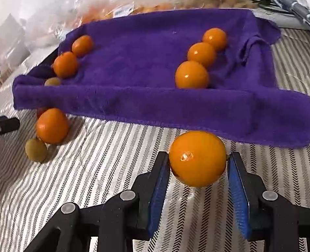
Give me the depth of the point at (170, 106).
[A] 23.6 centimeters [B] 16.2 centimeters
[B]
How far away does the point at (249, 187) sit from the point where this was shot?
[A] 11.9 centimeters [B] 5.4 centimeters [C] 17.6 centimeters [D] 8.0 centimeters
[D]
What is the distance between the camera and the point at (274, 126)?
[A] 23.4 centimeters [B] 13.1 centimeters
[B]
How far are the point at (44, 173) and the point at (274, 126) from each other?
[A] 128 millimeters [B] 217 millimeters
[B]
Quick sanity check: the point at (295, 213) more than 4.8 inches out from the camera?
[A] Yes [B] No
[B]
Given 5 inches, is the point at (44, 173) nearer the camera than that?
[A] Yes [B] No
[B]
